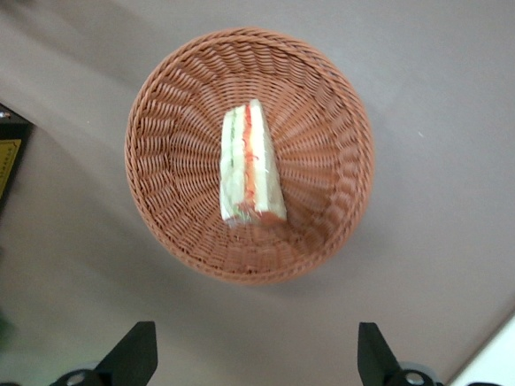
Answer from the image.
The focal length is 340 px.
Question: Give the two-axis move, ignoring depth, that centers the gripper on the round reddish-brown wicker basket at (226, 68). Give it in cm.
Answer: Left by 5.5cm, up by 18.5cm

Question: Tell the distance of the fingers tips to the sandwich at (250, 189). Give it in cm.
Answer: 19.2cm

Question: Depth estimate for the round reddish-brown wicker basket, please. Give it in cm.
Answer: 40.4cm

